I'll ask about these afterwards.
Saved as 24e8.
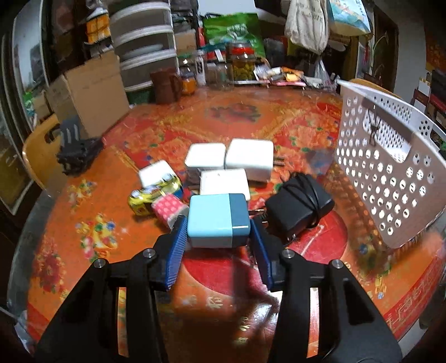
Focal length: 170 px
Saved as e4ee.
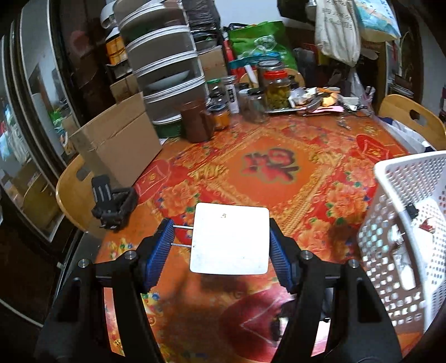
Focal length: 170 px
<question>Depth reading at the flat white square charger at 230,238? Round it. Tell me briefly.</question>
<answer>Depth: 10 cm.</answer>
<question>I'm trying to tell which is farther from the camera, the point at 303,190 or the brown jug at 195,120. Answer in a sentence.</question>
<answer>The brown jug at 195,120 is further.</answer>
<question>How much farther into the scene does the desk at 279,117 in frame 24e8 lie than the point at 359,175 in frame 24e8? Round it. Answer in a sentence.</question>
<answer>I'd say 19 cm.</answer>
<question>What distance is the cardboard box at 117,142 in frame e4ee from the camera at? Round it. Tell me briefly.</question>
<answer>Roughly 37 cm.</answer>
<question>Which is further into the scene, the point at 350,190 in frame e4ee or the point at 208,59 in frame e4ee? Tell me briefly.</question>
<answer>The point at 208,59 in frame e4ee.</answer>
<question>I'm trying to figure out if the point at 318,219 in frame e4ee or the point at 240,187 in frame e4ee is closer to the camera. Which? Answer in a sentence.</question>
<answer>The closer one is the point at 318,219 in frame e4ee.</answer>
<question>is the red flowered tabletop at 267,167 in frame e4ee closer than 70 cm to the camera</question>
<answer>Yes.</answer>
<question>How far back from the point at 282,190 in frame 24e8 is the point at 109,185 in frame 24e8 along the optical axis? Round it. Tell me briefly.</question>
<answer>9 cm behind.</answer>
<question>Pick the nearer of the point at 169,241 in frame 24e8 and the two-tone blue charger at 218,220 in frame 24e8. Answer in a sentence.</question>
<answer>The point at 169,241 in frame 24e8 sits closer.</answer>
